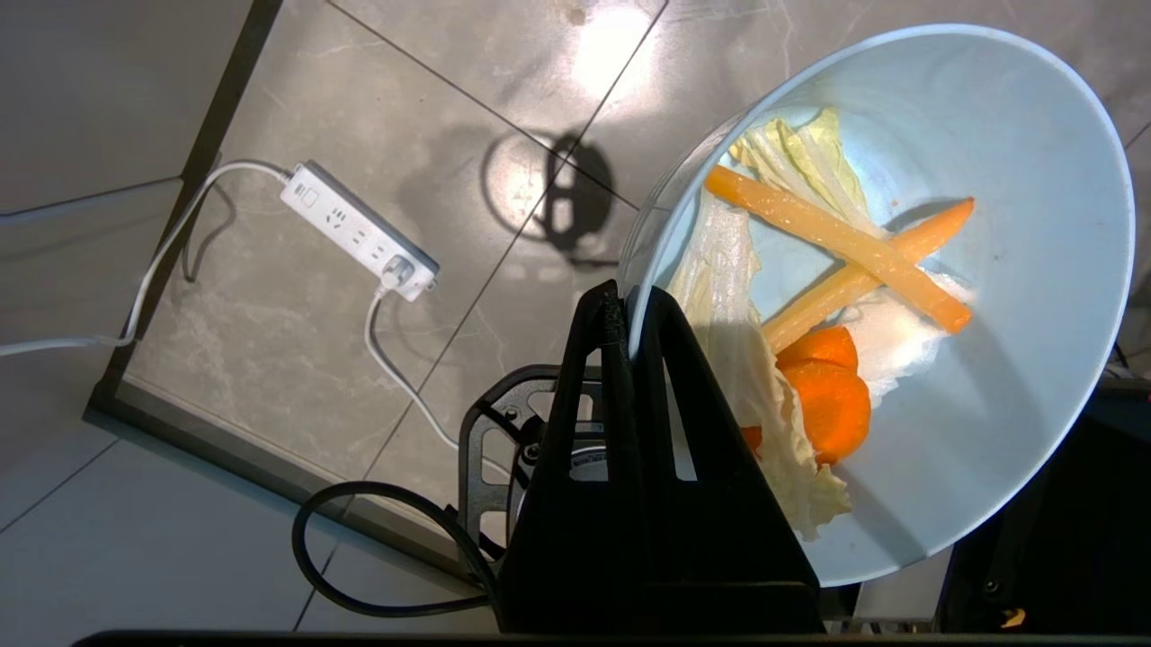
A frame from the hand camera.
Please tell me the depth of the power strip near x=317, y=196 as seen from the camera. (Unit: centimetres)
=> It's about 72.8 cm away.
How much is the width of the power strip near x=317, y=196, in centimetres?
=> I'd say 6.0 cm.
